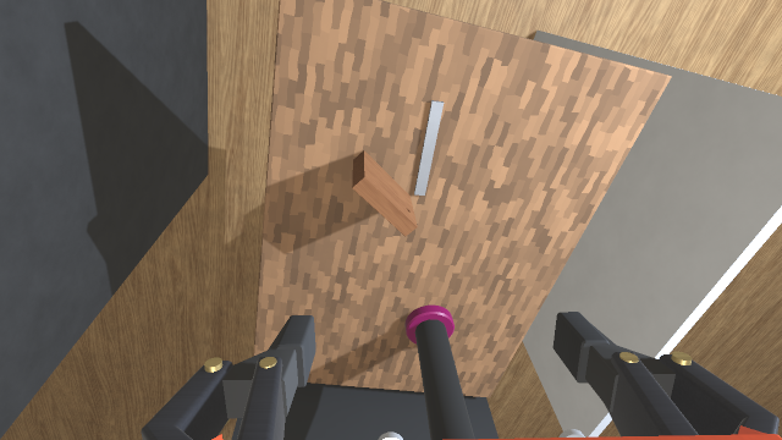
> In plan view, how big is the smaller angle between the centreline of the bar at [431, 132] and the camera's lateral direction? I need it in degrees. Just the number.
82
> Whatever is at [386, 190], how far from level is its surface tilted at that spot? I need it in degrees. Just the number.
89
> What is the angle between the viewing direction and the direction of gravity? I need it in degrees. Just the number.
32
